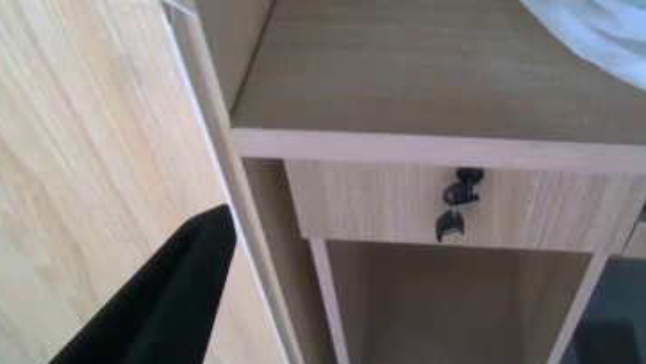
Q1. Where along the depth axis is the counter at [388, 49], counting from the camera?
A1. The estimated depth of the counter at [388, 49] from the camera is 49.0 centimetres.

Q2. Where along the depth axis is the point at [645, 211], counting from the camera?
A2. The estimated depth of the point at [645, 211] from the camera is 46.8 centimetres.

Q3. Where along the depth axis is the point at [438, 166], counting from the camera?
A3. The estimated depth of the point at [438, 166] from the camera is 44.3 centimetres.

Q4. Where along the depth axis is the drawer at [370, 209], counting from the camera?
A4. The estimated depth of the drawer at [370, 209] from the camera is 49.9 centimetres.

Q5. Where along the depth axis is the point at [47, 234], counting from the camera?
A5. The estimated depth of the point at [47, 234] from the camera is 57.0 centimetres.

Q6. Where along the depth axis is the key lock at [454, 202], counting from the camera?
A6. The estimated depth of the key lock at [454, 202] from the camera is 45.3 centimetres.

